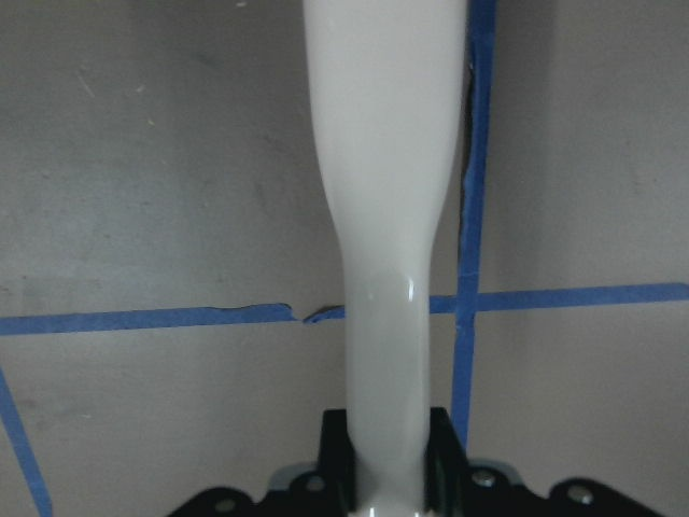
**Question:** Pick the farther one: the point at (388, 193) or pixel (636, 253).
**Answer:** pixel (636, 253)

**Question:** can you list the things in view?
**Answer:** a glossy white object, black gripper parts, strips of blue tape and a grey surface.

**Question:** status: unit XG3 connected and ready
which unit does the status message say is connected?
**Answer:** unit XG3

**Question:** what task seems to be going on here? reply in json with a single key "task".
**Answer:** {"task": "holding a glossy white object over a taped grey surface"}

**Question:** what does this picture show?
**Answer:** a smooth, glossy white object with a narrow neck is held in a black gripper above a grey surface marked with blue tape.

